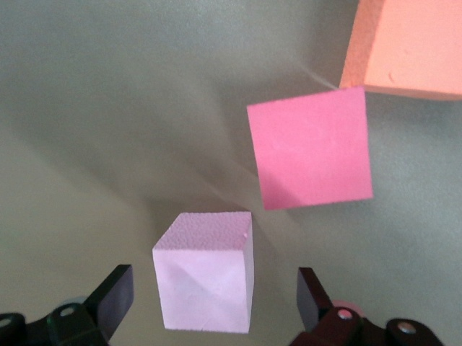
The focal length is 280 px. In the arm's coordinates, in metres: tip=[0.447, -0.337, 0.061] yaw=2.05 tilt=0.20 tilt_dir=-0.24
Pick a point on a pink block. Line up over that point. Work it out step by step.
Pink block: at (203, 255)
Where the gripper would land: (219, 270)
Gap right in the picture ≈ -0.009 m
Gap up in the picture ≈ 0.010 m
Picture right, in the arm's axes = (cos(yaw), sin(yaw)) = (cos(2.05), sin(2.05)) = (-0.461, 0.887)
Picture up, in the arm's axes = (-sin(yaw), cos(yaw)) = (-0.887, -0.461)
Move = gap right × picture right + gap up × picture up = -0.009 × (-0.461, 0.887) + 0.010 × (-0.887, -0.461) = (-0.005, -0.013) m
Goal = tip + move = (0.447, -0.337) + (-0.005, -0.013) = (0.442, -0.350) m
Length of the move = √((-0.005)² + (-0.013)²) = 0.014 m
Lined up before moving (within 0.02 m)? 0.014 < 0.02, so yes
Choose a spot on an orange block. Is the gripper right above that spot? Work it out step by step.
Orange block: at (405, 52)
Where the gripper would land: (219, 270)
Gap right in the picture ≈ 0.094 m
Gap up in the picture ≈ 0.124 m
Picture right, in the arm's axes = (cos(yaw), sin(yaw)) = (cos(2.05), sin(2.05)) = (-0.461, 0.887)
Picture up, in the arm's axes = (-sin(yaw), cos(yaw)) = (-0.887, -0.461)
Move = gap right × picture right + gap up × picture up = 0.094 × (-0.461, 0.887) + 0.124 × (-0.887, -0.461) = (-0.153, 0.026) m
Goal = tip + move = (0.447, -0.337) + (-0.153, 0.026) = (0.294, -0.311) m
Length of the move = √((-0.153)² + 0.026²) = 0.155 m
Lined up (within 0.02 m)? 0.155 ≥ 0.02, so no
